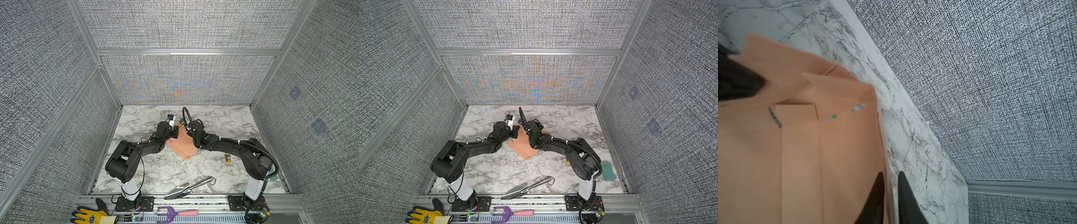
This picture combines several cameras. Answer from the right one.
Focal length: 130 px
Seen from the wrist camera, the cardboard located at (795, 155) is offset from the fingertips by 12.9 centimetres left.
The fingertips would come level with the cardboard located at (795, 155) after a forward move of 5.9 centimetres.
